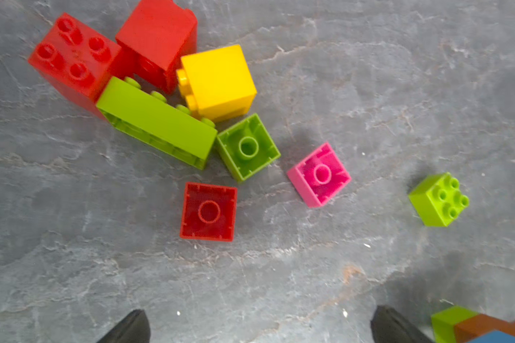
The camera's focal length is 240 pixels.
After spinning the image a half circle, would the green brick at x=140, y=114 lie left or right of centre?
right

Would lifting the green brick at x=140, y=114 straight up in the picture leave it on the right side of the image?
no

